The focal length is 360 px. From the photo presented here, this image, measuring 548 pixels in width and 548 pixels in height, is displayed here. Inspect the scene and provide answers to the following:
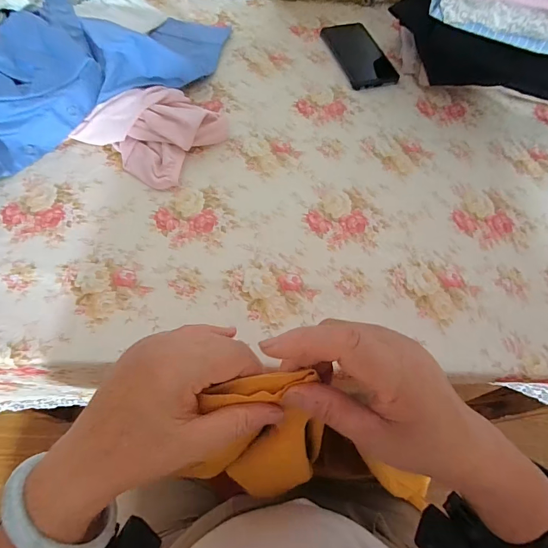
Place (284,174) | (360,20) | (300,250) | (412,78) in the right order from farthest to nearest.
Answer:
(360,20) > (412,78) > (284,174) > (300,250)

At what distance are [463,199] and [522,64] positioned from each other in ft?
0.705

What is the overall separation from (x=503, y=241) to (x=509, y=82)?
0.846 ft

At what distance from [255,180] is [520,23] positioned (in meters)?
0.379

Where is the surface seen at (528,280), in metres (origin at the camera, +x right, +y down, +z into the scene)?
(0.296, 0.007, 0.423)

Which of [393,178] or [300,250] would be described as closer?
[300,250]

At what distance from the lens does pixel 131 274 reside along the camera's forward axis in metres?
0.415

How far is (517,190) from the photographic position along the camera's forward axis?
49.0 cm

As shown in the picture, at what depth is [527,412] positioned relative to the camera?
749mm

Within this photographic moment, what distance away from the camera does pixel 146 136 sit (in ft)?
1.596

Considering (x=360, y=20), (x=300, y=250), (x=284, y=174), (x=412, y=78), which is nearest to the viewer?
(x=300, y=250)

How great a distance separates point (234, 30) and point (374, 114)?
30.2cm

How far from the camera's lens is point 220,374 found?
226 millimetres

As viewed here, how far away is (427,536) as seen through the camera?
26.9cm

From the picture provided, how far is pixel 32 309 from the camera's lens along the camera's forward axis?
1.312ft

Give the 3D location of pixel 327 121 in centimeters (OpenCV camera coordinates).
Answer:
(7.8, -22.4, 53.6)

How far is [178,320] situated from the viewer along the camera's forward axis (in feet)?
1.289

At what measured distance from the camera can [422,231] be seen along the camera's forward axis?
448mm

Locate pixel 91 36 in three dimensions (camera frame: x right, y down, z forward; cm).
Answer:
(-26.5, -34.3, 52.7)

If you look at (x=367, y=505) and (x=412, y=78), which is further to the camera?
(x=412, y=78)

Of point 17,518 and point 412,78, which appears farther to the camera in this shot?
point 412,78

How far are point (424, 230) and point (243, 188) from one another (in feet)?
0.767

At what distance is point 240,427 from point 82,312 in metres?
0.257
